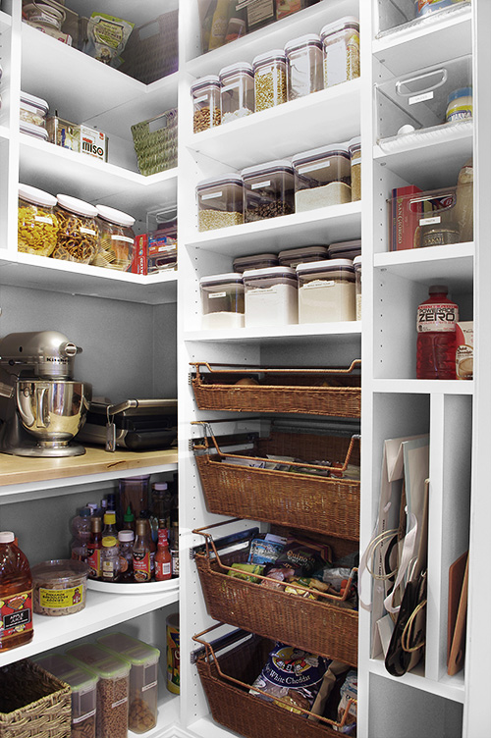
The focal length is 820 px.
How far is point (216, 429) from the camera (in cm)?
250.5
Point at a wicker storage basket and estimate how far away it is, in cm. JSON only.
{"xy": [277, 391], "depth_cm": 217.2}
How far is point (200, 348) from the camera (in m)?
2.45
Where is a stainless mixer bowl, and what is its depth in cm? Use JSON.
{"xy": [53, 408], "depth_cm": 232.7}
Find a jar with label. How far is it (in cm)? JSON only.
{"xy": [36, 222], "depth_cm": 225.8}
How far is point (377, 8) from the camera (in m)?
1.98
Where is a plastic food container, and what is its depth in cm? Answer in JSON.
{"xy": [137, 678], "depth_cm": 242.1}
